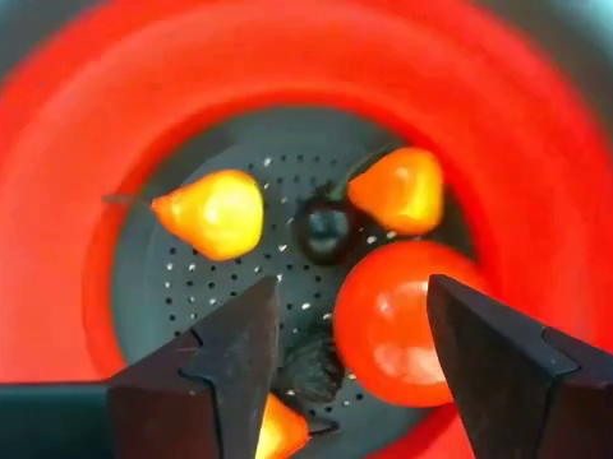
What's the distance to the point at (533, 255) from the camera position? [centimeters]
12.7 centimeters.
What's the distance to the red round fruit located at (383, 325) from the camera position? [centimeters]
12.7 centimeters.
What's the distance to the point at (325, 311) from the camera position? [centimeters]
15.9 centimeters.
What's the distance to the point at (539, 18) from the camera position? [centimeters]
9.7 centimeters.
